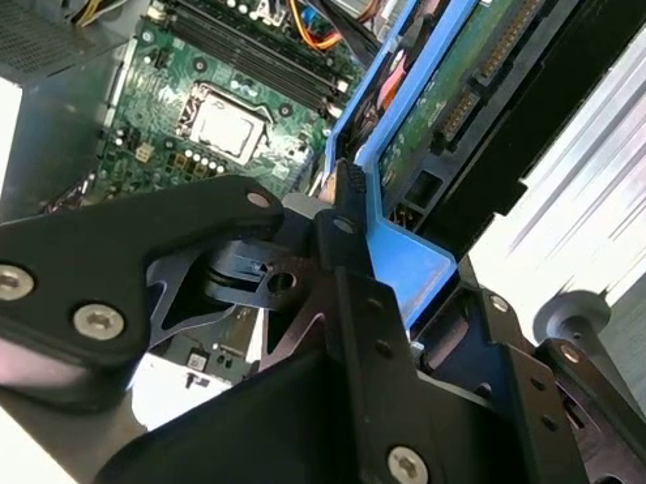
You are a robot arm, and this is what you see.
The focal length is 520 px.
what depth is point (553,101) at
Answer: 12.0 centimeters
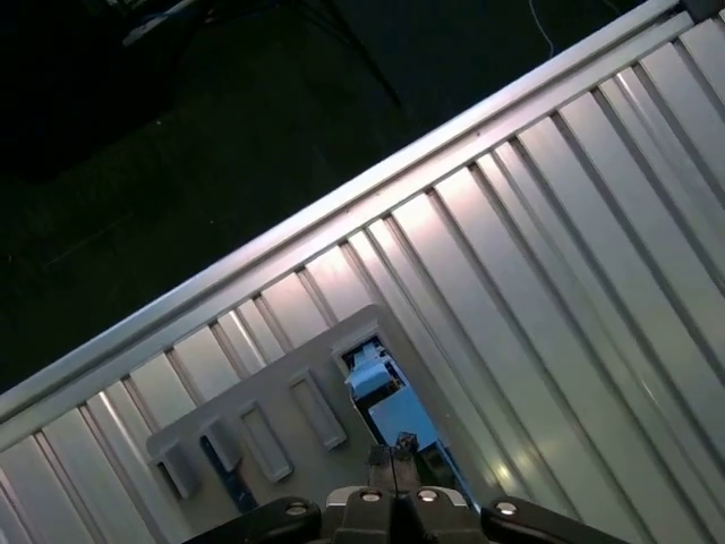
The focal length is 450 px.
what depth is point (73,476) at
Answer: 33.9 centimeters
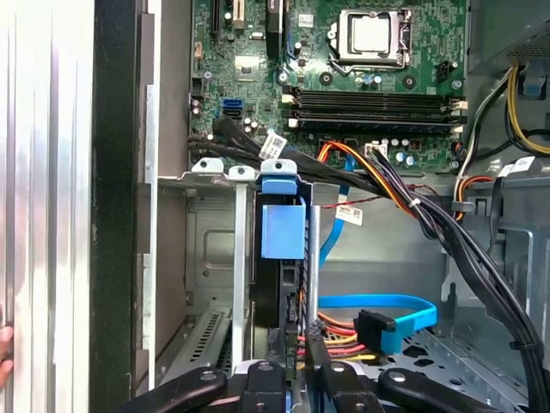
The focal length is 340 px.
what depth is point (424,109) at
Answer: 29.7 centimeters
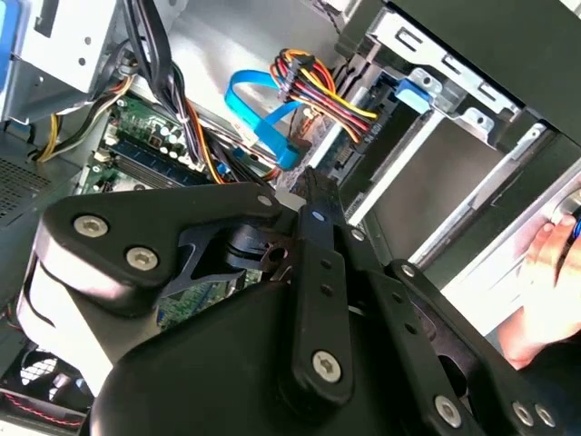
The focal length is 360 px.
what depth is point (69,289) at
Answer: 6.9 centimeters
